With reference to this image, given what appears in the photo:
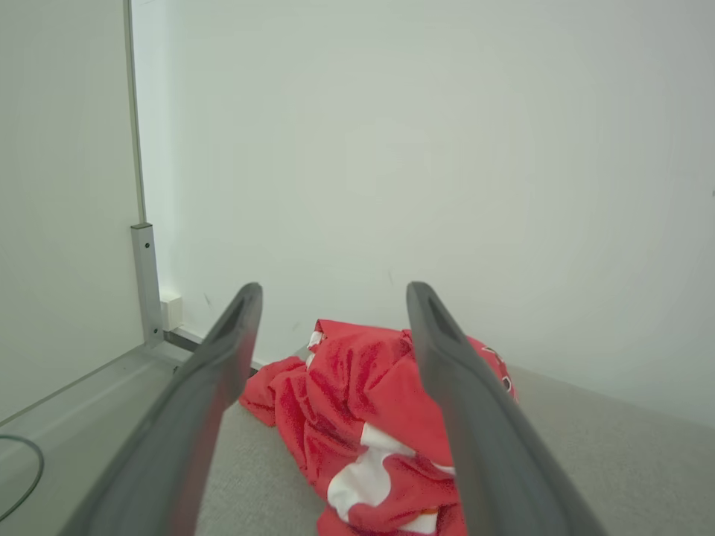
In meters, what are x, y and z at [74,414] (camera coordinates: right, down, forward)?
(-0.646, 0.335, 0.737)

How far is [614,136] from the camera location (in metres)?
0.50

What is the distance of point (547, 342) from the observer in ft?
1.90

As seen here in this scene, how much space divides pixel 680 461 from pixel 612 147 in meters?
0.38

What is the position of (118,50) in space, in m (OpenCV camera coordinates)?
(-0.456, -0.417, 0.647)

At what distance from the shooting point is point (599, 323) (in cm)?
54.5

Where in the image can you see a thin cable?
[41, 461]

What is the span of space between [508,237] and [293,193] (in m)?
0.39

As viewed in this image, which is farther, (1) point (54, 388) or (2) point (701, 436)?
(1) point (54, 388)

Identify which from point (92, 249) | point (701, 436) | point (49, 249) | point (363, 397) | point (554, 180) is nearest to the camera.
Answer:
point (363, 397)

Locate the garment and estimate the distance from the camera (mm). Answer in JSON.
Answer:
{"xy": [366, 418], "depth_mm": 240}

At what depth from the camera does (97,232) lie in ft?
2.23

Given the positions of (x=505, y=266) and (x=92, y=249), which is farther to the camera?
(x=92, y=249)

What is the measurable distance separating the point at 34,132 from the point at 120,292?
35.7 cm

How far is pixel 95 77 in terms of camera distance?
2.024 feet

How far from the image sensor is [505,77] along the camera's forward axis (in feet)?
1.74

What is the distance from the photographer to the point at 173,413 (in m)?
0.06

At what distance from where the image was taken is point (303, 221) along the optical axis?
0.70 metres

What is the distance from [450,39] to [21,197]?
0.73m
